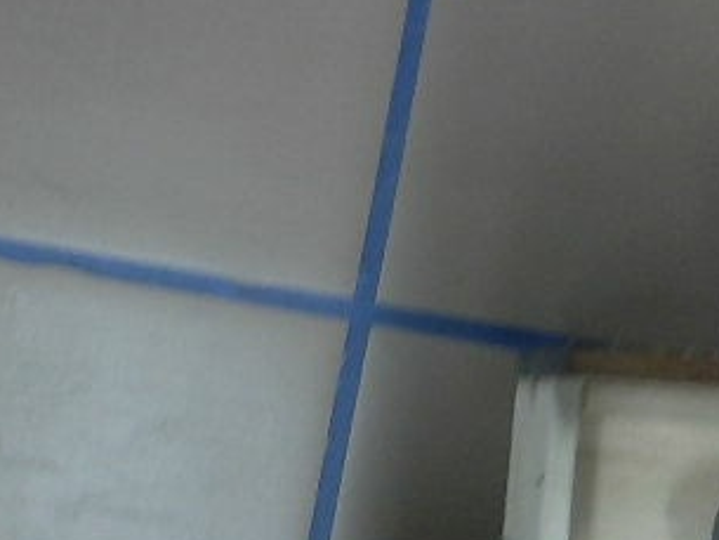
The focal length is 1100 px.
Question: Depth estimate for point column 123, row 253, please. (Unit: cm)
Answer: 48.5 centimeters

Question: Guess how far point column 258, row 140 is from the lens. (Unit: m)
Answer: 0.485 meters

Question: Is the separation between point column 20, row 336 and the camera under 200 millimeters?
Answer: nope

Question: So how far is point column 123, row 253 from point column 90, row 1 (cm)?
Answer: 11.0 centimeters

